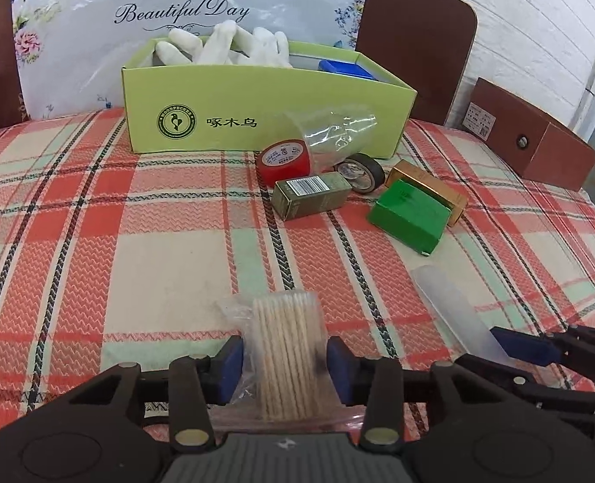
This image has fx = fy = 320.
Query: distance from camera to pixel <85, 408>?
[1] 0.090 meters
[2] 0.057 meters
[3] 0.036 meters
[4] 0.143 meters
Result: [2]
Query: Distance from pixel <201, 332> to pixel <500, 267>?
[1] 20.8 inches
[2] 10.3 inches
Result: [2]
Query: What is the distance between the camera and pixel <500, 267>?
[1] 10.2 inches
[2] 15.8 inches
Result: [1]
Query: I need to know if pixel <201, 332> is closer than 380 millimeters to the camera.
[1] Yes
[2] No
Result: [1]
